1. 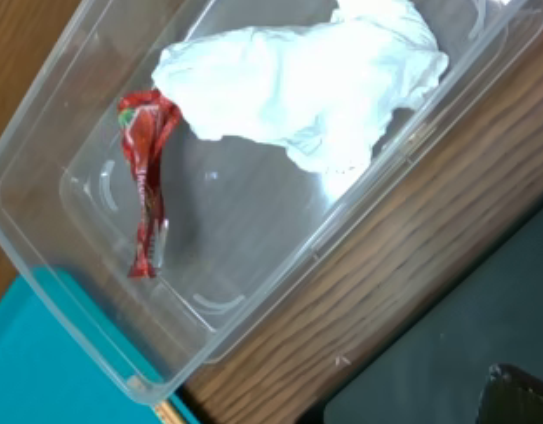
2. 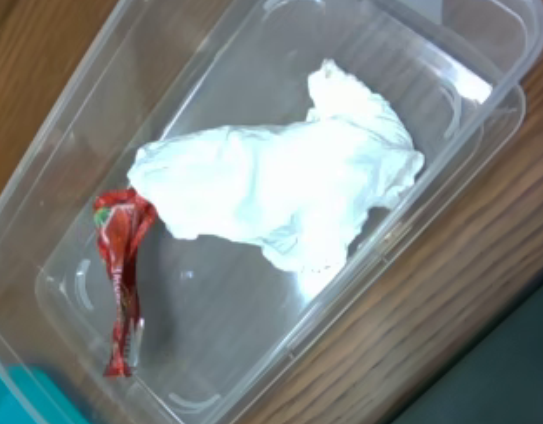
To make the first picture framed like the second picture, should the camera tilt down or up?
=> Up.
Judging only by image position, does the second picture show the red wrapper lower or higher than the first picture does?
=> Lower.
